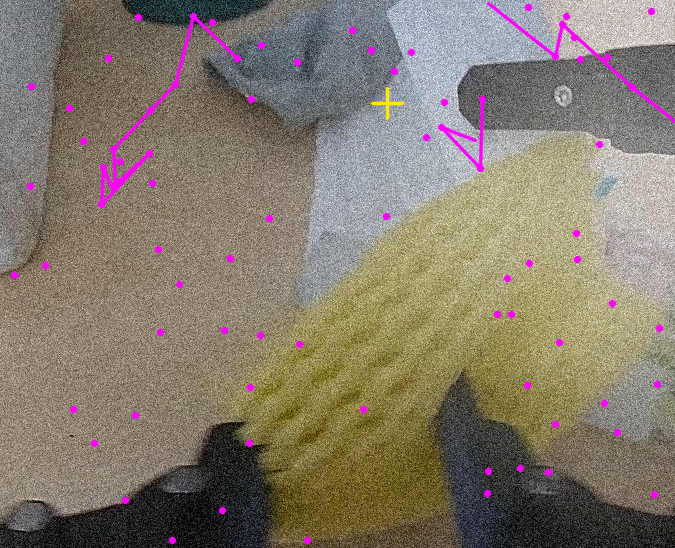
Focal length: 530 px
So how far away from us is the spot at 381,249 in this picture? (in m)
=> 0.111
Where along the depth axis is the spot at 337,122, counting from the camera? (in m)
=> 0.192
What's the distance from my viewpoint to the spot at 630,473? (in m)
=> 0.130
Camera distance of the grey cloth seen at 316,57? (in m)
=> 0.190
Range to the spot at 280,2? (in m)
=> 0.248
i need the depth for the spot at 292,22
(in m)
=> 0.199
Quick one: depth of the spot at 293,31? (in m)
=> 0.196
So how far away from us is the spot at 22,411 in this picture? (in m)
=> 0.121
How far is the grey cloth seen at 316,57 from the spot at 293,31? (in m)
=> 0.019
